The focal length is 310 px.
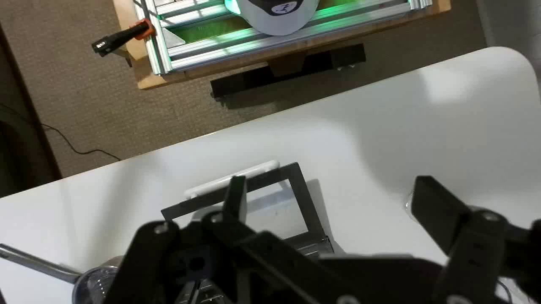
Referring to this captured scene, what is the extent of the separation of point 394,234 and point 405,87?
0.297 meters

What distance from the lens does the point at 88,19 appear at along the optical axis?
1.376 metres

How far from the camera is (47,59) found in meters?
1.411

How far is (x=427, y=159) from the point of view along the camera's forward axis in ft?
2.003

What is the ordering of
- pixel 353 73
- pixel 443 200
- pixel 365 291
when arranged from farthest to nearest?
pixel 353 73 → pixel 443 200 → pixel 365 291

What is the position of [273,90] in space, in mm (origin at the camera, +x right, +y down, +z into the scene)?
(5, -277, 1362)

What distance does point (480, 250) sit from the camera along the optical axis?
9.2 cm

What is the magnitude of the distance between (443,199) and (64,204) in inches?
29.64

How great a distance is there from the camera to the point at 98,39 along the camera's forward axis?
4.541ft

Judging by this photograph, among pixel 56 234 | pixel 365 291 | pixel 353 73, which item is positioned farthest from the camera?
pixel 353 73

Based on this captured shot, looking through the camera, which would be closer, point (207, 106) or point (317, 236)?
point (317, 236)

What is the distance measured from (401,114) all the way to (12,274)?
0.912m

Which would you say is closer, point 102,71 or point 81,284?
point 81,284

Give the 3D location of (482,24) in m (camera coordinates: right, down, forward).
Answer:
(0.857, -0.528, 1.270)

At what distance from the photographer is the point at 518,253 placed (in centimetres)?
11.2

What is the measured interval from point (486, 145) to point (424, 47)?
2.788 feet

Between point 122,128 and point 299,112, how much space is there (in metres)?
1.111

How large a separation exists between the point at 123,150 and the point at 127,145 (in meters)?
0.034

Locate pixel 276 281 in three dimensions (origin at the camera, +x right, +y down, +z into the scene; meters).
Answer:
(0.001, 0.034, 0.081)

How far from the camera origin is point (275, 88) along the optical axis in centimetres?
136.1

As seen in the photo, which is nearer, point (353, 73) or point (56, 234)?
point (56, 234)

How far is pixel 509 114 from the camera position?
58.9cm

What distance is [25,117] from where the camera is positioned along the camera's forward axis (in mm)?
1401
